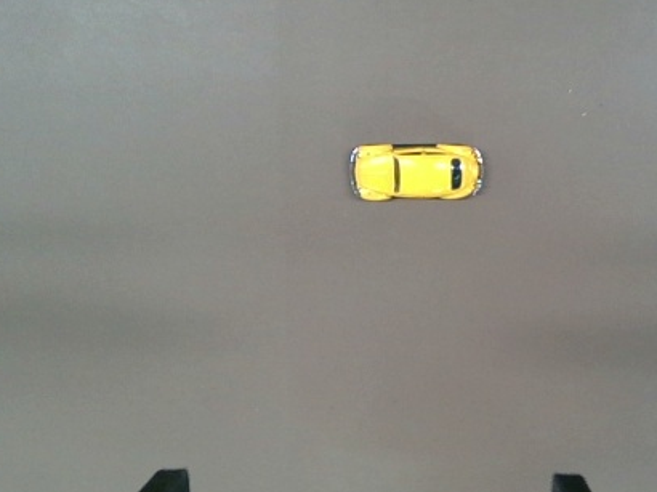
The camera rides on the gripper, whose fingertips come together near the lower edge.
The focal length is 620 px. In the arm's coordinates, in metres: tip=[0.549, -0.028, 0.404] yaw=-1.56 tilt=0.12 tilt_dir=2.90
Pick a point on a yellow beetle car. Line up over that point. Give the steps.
Yellow beetle car: pixel (386, 172)
Where the gripper would land: (414, 222)
Offset right in the image ≈ -0.021 m
Offset up in the image ≈ 0.048 m
Image right, in the arm's axes = (cos(yaw), sin(yaw)) = (cos(-1.56), sin(-1.56)) = (0.011, -1.000)
Image up, in the arm's axes = (-sin(yaw), cos(yaw)) = (1.000, 0.011)
Move = offset right × image right + offset up × image up = -0.021 × (0.011, -1.000) + 0.048 × (1.000, 0.011) = (0.048, 0.022) m
New position = tip + move = (0.549, -0.028) + (0.048, 0.022) = (0.597, -0.006) m
Distance to move = √(0.048² + 0.022²) = 0.053 m
Lined up already (within 0.02 m)? 0.053 ≥ 0.02, so no
